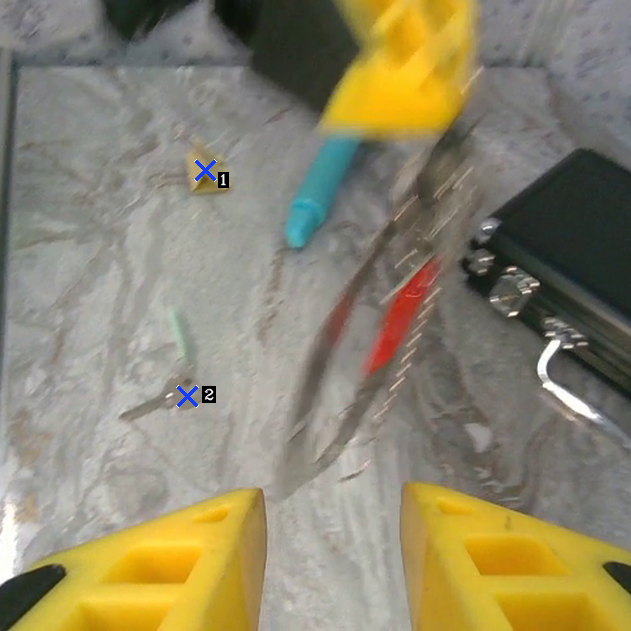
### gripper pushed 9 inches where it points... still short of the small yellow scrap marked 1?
yes

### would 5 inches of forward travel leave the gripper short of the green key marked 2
yes

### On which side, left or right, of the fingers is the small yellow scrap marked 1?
left

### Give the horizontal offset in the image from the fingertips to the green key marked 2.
left 3.7 inches

